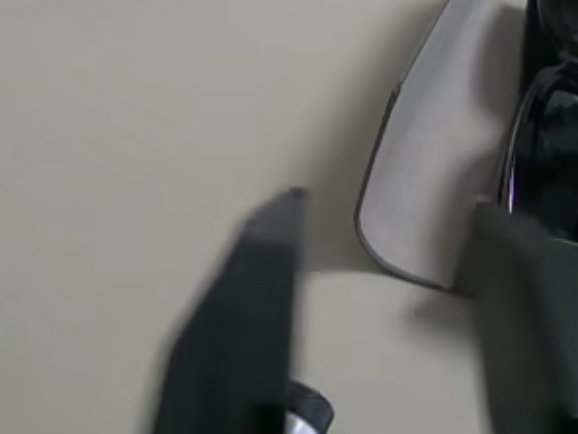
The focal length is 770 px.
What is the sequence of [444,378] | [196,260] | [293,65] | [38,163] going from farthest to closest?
[293,65] → [38,163] → [196,260] → [444,378]

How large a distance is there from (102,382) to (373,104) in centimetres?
12.4

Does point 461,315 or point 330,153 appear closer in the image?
point 461,315

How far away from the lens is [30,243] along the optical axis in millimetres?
204

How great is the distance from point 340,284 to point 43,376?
0.074 meters

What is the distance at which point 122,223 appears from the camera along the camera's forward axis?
8.27 inches

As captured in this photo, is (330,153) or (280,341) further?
(330,153)

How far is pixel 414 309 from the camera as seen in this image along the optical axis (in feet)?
0.631

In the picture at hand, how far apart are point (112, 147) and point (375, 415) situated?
11.3cm

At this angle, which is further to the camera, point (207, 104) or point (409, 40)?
point (409, 40)

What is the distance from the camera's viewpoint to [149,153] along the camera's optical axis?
0.229 metres

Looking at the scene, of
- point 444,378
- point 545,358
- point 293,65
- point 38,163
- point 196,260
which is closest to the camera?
point 545,358

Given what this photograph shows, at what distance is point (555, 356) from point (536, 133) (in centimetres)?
12.3

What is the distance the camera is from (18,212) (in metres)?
0.212

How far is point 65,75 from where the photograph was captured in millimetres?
254

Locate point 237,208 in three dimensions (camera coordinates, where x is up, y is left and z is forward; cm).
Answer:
(0.3, 1.4, 21.5)

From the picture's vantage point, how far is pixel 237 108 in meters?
0.245

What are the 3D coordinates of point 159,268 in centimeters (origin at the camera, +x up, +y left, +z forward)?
(-1.3, 3.3, 20.0)

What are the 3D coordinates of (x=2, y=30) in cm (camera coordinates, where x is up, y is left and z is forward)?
(6.6, 10.0, 27.1)

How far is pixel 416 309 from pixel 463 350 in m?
0.016

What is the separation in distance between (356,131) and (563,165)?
6.7 centimetres

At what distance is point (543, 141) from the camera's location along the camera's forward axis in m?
0.197

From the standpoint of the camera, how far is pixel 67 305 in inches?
7.52
